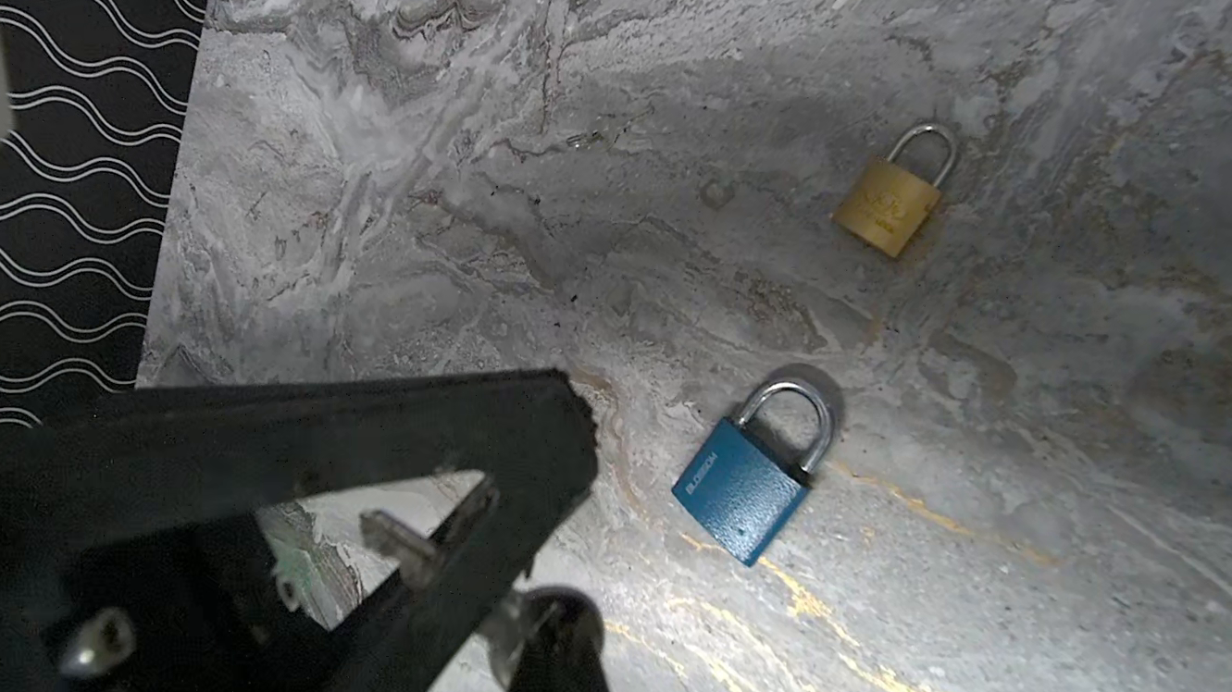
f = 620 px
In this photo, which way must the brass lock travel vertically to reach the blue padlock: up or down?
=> down
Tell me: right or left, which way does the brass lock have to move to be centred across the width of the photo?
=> left
